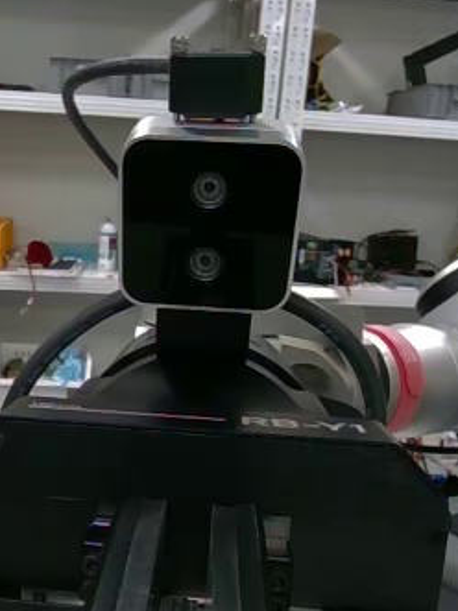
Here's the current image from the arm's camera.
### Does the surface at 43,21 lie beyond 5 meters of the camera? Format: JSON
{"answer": false}

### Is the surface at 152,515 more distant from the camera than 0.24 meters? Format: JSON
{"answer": false}

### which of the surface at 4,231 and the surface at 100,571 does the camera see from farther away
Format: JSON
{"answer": "surface at 4,231"}

